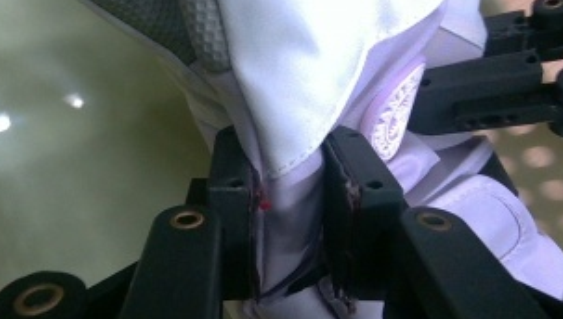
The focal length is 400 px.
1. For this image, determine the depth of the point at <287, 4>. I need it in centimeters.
Its depth is about 7.5 centimeters.
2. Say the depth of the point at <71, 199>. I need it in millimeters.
Around 149 millimeters.
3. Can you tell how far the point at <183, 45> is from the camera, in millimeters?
Estimated at 87 millimeters.
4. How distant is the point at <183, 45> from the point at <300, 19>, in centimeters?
Around 2.7 centimeters, point to point.
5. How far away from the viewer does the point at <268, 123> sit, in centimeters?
8.2 centimeters from the camera.
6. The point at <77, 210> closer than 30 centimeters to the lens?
Yes.
